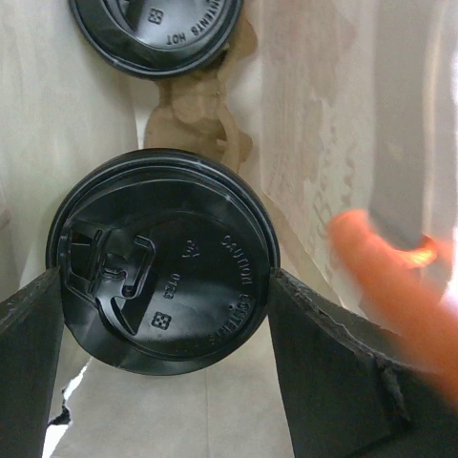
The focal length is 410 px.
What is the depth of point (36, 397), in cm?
11.1
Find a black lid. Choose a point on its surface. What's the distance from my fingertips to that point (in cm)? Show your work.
Where the fingertips would meet: at (167, 276), depth ≈ 15.0 cm
Black lid: at (163, 243), depth ≈ 14.3 cm
Forward = object depth - fingertip depth = 14.3 - 15.0 = -0.7 cm
Right of the fingertips ≈ -0.1 cm
Down from the fingertips ≈ -1.2 cm
Straight-line distance = sqrt(forward^2 + right^2 + down^2) = sqrt((-0.7)^2 + (-0.1)^2 + (-1.2)^2) = 1.4 cm
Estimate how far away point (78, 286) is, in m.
0.143
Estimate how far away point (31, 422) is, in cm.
10.6
